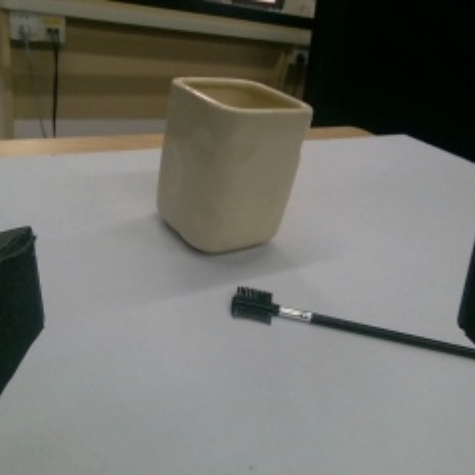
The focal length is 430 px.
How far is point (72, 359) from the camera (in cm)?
21.5
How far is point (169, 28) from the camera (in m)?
1.635
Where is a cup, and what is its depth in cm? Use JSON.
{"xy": [236, 127], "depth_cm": 25.8}
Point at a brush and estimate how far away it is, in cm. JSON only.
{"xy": [254, 305], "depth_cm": 26.8}
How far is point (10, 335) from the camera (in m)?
0.082
